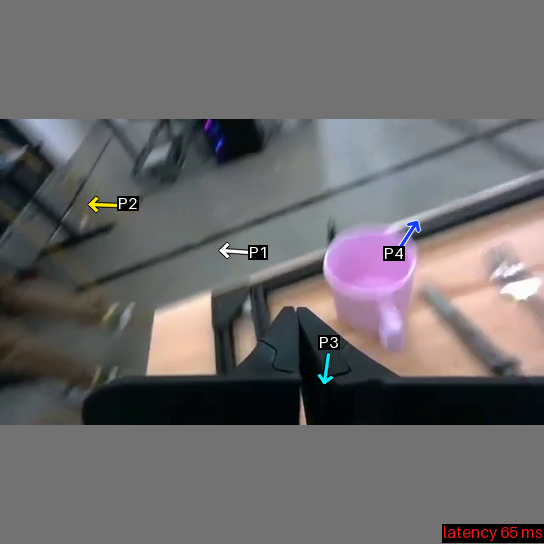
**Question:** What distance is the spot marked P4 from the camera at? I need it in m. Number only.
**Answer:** 0.40

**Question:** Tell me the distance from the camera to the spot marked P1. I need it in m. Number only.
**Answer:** 1.88

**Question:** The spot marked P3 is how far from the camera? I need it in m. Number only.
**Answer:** 0.07

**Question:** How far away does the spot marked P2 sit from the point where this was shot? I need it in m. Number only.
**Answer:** 2.96

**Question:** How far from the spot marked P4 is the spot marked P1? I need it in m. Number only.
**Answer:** 1.58

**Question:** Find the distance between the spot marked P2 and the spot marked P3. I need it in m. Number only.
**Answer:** 3.61

